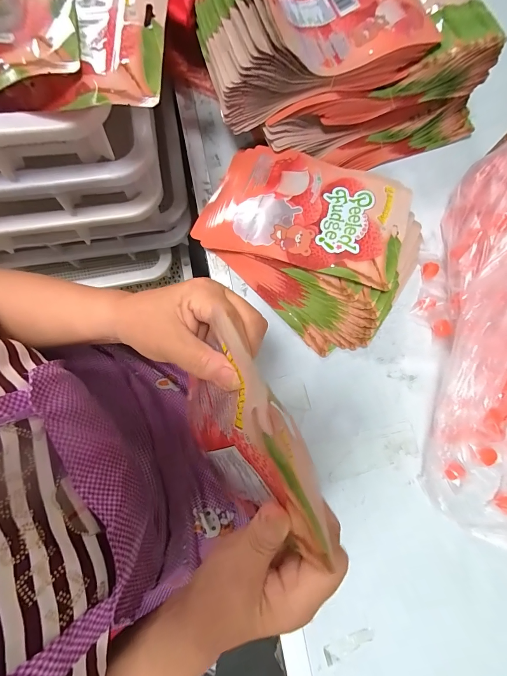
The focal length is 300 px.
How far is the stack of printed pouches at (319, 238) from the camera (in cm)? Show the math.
Edge pixels: (217, 187), (399, 294)
Physical size ≈ 27.5 cm
Size in the image = √((399 - 217)² + (294 - 187)²) = 211 px
Depth = focal length × physical size / size in the image = 300 × 27.5 / 211 = 39.1 cm
